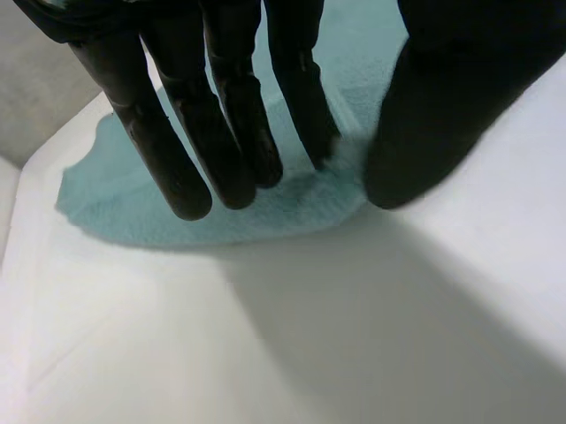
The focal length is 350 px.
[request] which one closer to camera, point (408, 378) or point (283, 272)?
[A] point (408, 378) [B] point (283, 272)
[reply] A
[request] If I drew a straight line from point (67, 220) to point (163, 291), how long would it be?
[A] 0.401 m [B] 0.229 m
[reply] B
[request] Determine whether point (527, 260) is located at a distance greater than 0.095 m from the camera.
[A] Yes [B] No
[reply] A
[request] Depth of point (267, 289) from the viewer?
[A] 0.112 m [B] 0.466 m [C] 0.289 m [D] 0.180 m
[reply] D
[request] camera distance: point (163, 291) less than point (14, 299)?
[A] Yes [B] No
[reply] A
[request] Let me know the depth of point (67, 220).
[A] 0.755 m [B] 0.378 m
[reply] B
